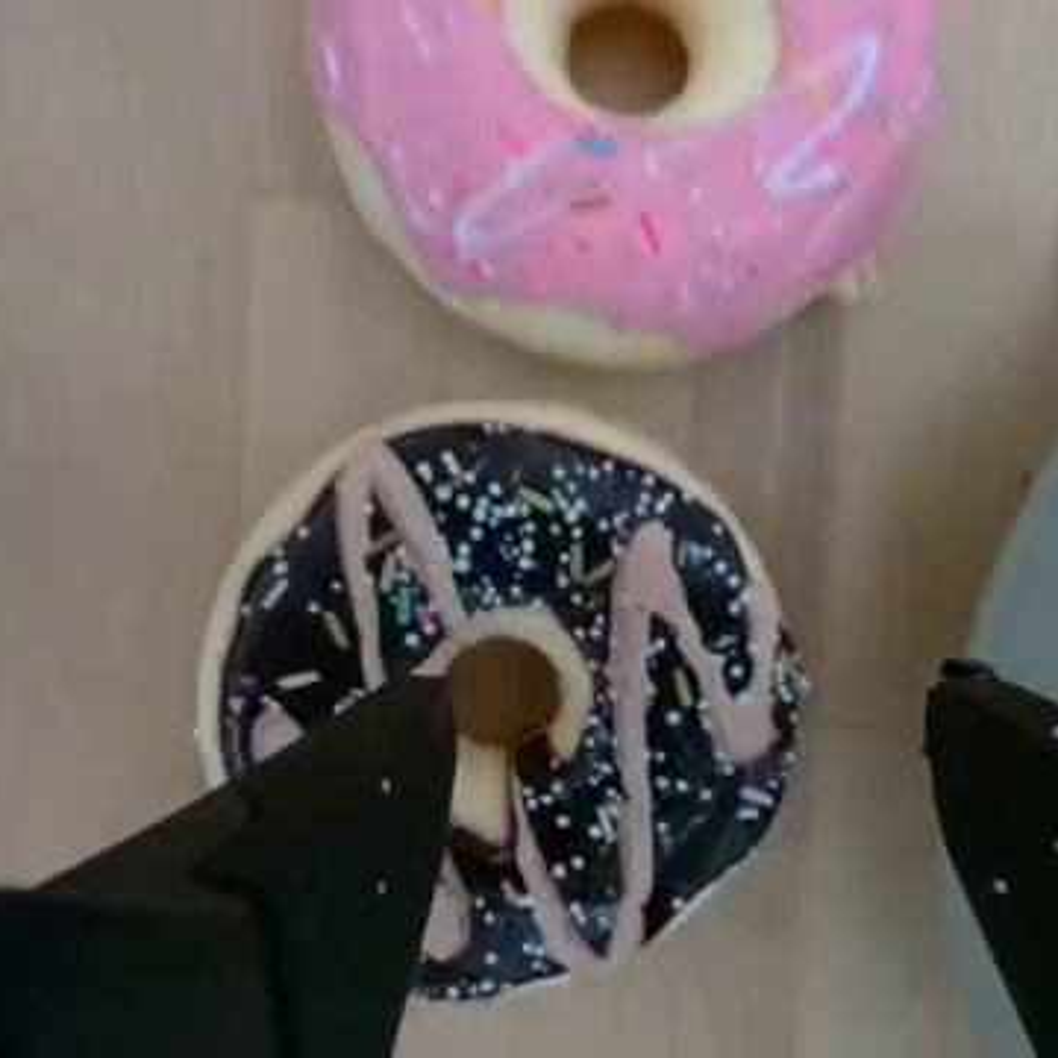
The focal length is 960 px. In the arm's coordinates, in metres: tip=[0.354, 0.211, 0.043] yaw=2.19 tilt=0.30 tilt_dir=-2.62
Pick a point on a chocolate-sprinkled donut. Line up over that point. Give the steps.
Chocolate-sprinkled donut: pixel (509, 692)
Going straight down, the gripper lands at: (681, 674)
Error right in the picture ≈ -0.022 m
Error up in the picture ≈ -0.004 m
Picture right, in the arm's axes = (cos(yaw), sin(yaw)) = (cos(2.19), sin(2.19)) = (-0.580, 0.814)
Picture up, in the arm's axes = (-sin(yaw), cos(yaw)) = (-0.814, -0.580)
Move = error right × picture right + error up × picture up = -0.022 × (-0.580, 0.814) + (-0.004) × (-0.814, -0.580) = (0.016, -0.016) m
Goal = tip + move = (0.354, 0.211) + (0.016, -0.016) = (0.370, 0.195) m
Distance to move = √(0.016² + (-0.016)²) = 0.023 m
Lined up before the move (within 0.02 m)? 0.023 ≥ 0.02, so no
